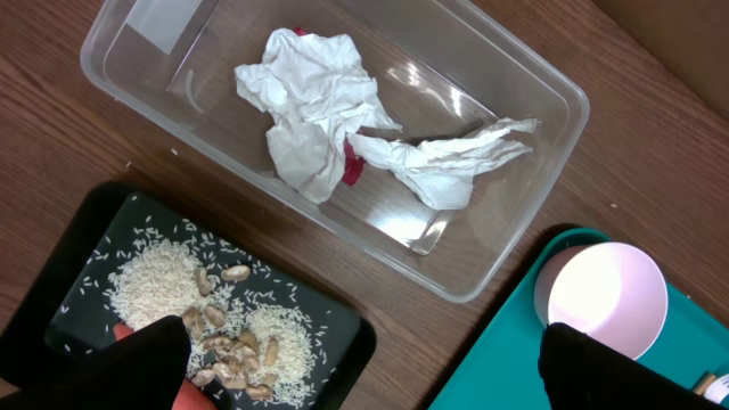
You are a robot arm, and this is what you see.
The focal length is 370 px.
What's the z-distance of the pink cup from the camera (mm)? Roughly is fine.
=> 379 mm
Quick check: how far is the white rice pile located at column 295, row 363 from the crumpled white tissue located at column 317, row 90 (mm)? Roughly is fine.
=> 253 mm
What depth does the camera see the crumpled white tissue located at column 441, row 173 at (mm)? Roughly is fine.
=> 335 mm
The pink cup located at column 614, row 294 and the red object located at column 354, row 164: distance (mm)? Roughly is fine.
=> 301 mm
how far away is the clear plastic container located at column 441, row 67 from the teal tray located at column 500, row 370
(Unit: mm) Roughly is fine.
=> 313 mm
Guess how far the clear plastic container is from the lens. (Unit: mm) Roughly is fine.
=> 351 mm
